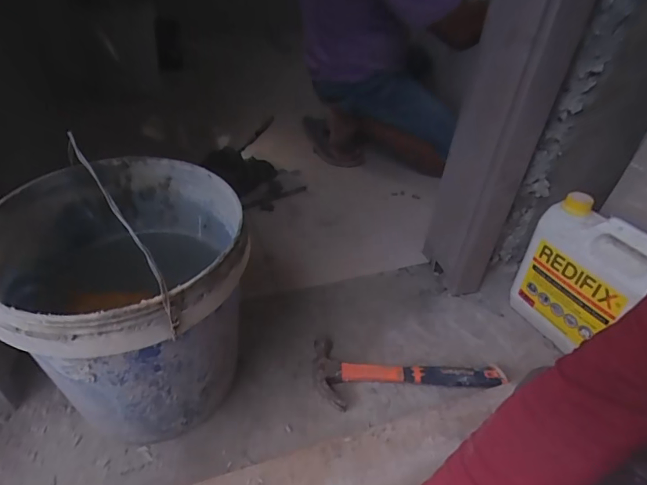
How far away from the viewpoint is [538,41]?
577mm

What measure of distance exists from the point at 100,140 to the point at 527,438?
1.432m

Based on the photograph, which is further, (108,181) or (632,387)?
(108,181)

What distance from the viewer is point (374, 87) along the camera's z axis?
3.935ft

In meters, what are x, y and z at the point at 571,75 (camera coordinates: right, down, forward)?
(0.374, -0.253, 0.631)

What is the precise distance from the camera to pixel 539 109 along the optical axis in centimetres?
65.2

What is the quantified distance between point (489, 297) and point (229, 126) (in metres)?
1.001

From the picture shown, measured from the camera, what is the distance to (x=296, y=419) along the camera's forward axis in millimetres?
658

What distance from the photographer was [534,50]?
1.917ft

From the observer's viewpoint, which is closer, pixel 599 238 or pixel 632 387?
pixel 632 387

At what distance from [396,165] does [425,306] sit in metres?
0.591

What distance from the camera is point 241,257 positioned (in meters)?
0.502

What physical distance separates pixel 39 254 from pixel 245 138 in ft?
3.187

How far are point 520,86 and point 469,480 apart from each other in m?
0.528

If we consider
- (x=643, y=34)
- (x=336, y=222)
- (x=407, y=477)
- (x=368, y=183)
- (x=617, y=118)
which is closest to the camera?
(x=407, y=477)

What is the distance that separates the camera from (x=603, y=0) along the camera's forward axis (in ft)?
1.857

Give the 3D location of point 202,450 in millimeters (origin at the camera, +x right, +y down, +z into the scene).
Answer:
(-180, 307, 609)

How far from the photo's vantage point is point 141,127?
1.351 meters

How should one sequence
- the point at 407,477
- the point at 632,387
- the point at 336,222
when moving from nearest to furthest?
the point at 632,387 → the point at 407,477 → the point at 336,222

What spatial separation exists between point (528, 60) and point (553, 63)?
0.043 metres

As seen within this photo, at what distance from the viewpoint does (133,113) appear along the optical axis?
131.8cm

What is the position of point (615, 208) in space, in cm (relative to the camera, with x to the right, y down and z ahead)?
(51.2, -6.0, 73.3)
